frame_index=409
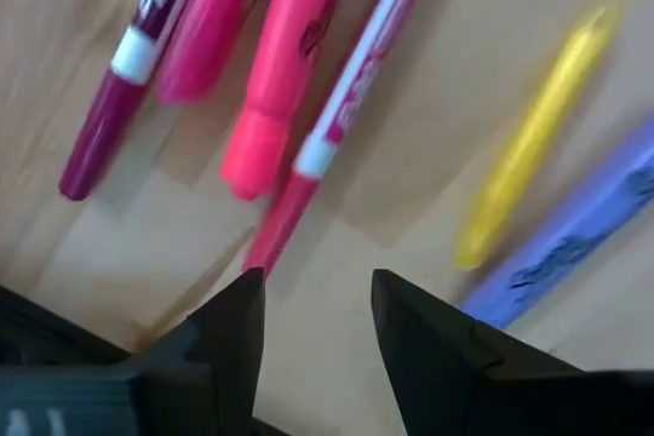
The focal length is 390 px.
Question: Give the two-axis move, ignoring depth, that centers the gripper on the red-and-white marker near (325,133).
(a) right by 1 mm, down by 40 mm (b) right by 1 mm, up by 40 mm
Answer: b

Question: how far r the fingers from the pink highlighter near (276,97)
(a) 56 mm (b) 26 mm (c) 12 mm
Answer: a

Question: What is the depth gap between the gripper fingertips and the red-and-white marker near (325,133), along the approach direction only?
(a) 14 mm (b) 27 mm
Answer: b

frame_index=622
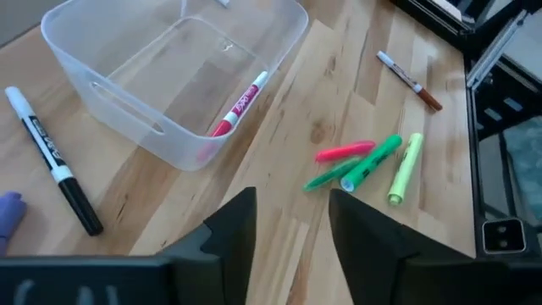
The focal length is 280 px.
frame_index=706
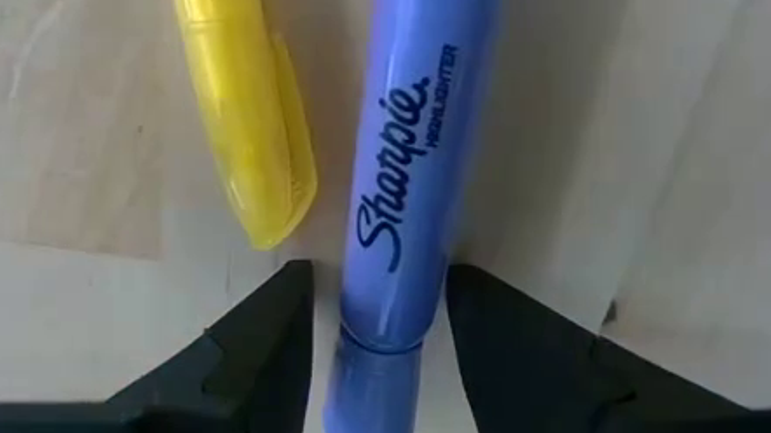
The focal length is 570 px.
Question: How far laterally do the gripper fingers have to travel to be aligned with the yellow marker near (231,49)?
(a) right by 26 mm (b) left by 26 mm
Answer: b

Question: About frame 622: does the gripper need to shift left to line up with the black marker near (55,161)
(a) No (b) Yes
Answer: b

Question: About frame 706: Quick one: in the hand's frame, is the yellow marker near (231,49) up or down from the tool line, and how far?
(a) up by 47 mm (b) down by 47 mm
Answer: a

